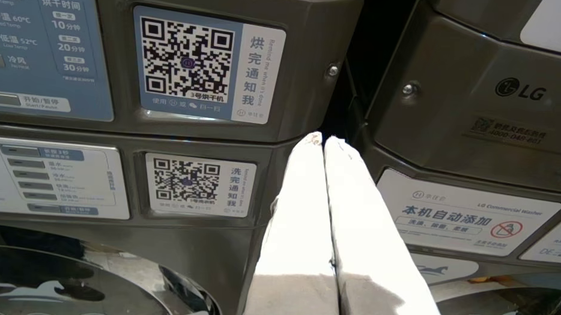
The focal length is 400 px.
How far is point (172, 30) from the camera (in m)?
0.26
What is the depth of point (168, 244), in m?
0.45
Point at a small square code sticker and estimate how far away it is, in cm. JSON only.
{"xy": [199, 186], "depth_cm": 38.1}
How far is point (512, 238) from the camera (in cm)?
44.1
